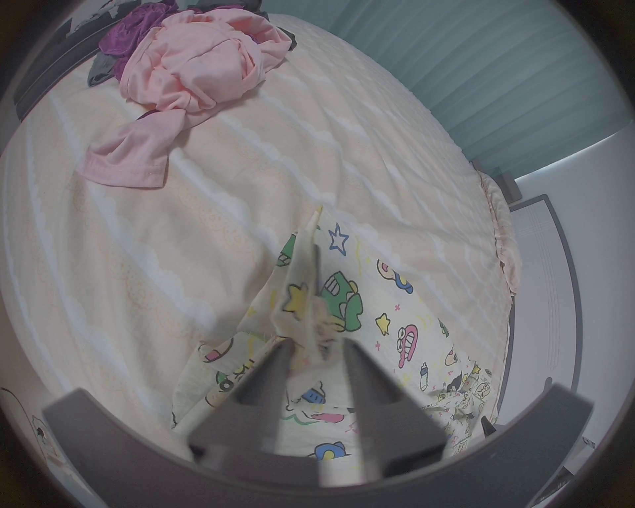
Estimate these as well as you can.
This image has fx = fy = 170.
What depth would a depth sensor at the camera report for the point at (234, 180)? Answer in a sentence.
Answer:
The camera is separated from the point at (234, 180) by 133 mm.
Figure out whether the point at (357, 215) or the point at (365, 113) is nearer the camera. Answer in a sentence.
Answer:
When the point at (365, 113) and the point at (357, 215) are compared by distance to the camera, the closer is the point at (357, 215).
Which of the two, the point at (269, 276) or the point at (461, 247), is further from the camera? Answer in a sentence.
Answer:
Between the point at (269, 276) and the point at (461, 247), the greater distance from the camera belongs to the point at (461, 247).
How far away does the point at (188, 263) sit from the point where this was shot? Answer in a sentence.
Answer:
Measured from the camera, the point at (188, 263) is 102 mm away.
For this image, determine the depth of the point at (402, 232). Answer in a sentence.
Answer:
By my estimate, the point at (402, 232) is 206 mm from the camera.
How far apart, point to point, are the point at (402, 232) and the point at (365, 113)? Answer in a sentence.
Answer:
Measured in 3D, the distance from the point at (402, 232) to the point at (365, 113) is 249 mm.
